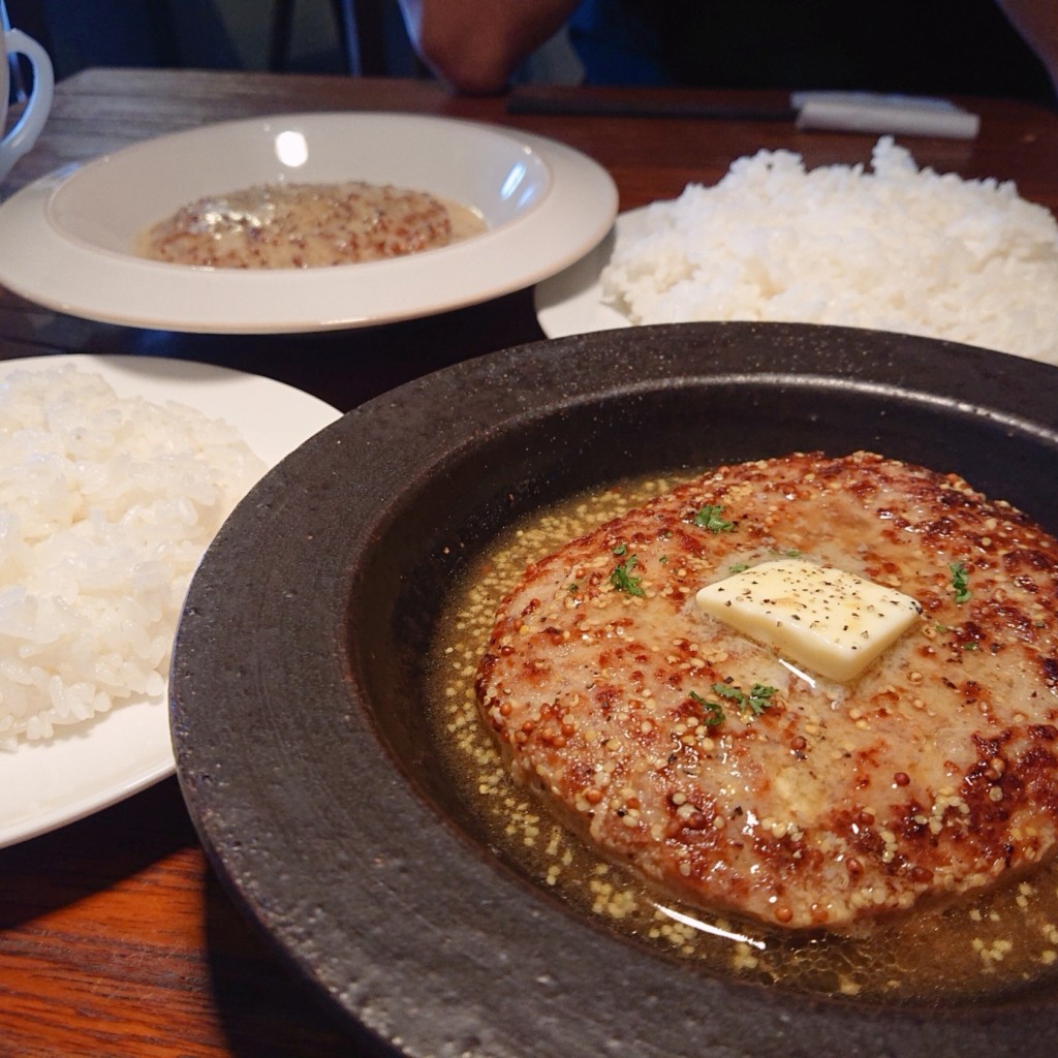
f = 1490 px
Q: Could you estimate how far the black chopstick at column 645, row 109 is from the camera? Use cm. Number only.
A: 79.8
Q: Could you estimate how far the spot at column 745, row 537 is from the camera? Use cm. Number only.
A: 39.4
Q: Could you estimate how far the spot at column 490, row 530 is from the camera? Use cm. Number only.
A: 41.5
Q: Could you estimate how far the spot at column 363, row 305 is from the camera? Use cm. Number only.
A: 49.0
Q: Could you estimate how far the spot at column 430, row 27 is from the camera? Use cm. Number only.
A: 84.6
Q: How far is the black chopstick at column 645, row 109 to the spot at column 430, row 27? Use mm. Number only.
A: 141
